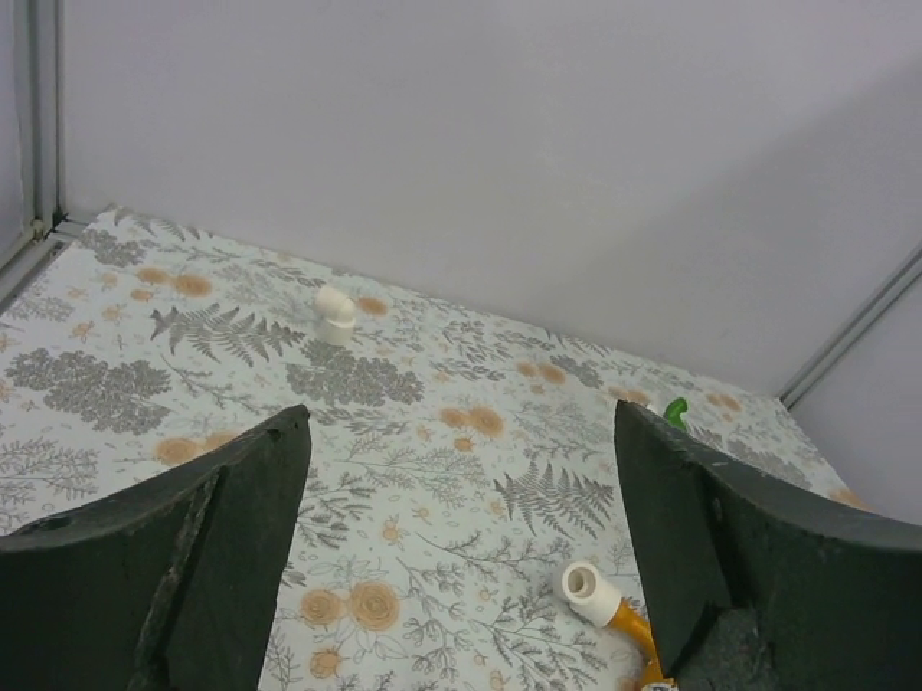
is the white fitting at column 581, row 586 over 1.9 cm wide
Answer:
yes
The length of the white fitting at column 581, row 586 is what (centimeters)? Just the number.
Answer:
6.0
